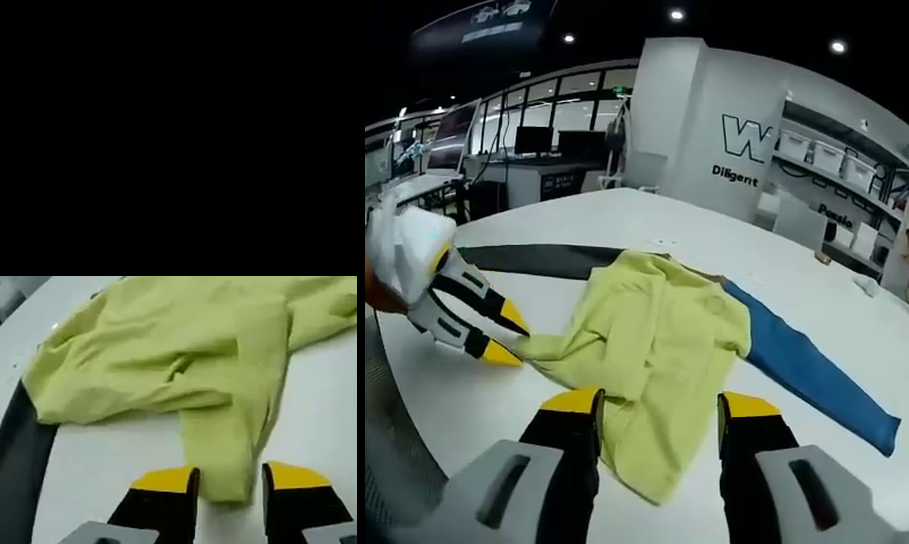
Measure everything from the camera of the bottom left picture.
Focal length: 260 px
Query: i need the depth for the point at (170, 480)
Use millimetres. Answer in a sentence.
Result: The point at (170, 480) appears at a camera distance of 101 mm.
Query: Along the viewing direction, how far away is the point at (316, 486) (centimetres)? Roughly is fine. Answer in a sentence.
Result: The distance between the lens and the point at (316, 486) is 8 cm.
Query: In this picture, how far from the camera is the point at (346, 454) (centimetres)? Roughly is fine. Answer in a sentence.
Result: From the viewpoint of this photo, the point at (346, 454) is 14 cm away.
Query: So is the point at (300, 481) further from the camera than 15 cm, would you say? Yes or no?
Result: no
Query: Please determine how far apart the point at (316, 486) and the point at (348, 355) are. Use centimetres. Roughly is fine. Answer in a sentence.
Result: A straight line from the point at (316, 486) to the point at (348, 355) would be 13 cm long.
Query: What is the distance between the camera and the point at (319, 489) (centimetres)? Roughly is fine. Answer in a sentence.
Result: The camera is separated from the point at (319, 489) by 8 cm.
